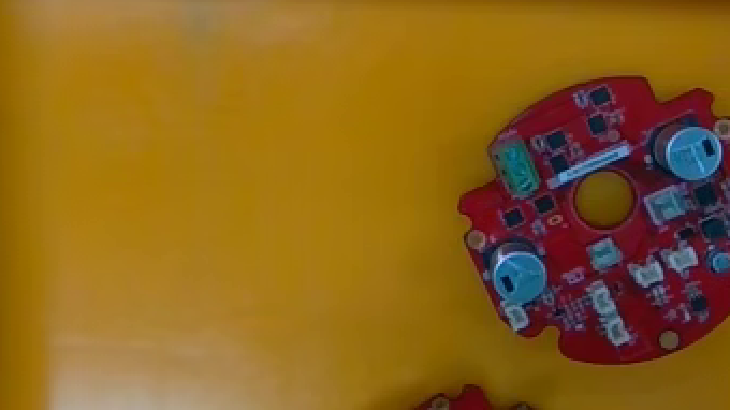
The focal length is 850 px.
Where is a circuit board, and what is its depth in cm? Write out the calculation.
Location: (677, 265)
Edges: (554, 94), (681, 348)
Span in pixels = √((681 - 554)² + (348 - 94)²) = 284 px
Physical span ≈ 9.0 cm
Depth = focal length · physical span / span in pixels = 850 · 9.0 / 284 = 26.9 cm
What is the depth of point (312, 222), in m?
0.279
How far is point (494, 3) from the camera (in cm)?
26.1
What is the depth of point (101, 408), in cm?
29.9
